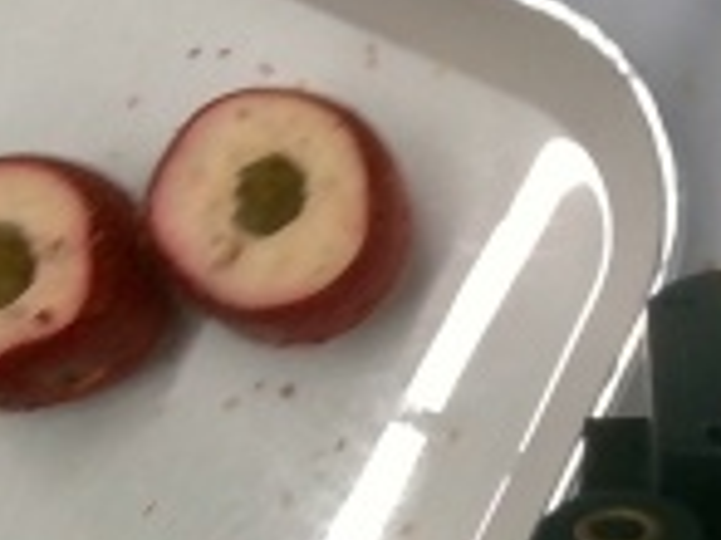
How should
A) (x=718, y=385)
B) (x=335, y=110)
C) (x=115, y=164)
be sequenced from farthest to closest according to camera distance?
1. (x=115, y=164)
2. (x=335, y=110)
3. (x=718, y=385)

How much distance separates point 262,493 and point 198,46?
0.06 meters

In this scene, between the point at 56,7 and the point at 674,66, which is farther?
the point at 56,7

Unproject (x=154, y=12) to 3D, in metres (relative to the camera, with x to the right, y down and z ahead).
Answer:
(-0.028, -0.036, 0.163)

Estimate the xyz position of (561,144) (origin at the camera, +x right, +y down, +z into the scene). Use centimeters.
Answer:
(2.7, -1.7, 14.3)

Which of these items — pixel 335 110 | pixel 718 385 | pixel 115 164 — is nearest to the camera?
pixel 718 385

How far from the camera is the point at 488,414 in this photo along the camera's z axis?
0.14 metres

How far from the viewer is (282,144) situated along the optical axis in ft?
0.43

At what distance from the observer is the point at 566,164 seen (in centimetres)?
14.3

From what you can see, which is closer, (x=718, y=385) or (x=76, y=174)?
(x=718, y=385)

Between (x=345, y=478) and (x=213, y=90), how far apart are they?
0.06 metres

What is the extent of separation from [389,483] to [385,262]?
0.03m

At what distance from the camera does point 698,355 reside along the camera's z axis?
8.3cm

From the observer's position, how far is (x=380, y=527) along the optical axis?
0.14 metres

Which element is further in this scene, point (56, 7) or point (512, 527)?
point (56, 7)

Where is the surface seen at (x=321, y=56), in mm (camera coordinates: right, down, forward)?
(-5, -30, 155)

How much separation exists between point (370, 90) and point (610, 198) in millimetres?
37

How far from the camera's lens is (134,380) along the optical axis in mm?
151

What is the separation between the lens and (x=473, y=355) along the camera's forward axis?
0.14 m

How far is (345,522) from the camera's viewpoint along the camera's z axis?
0.458 ft

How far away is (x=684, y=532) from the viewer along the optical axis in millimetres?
65

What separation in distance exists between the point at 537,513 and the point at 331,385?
0.104 ft
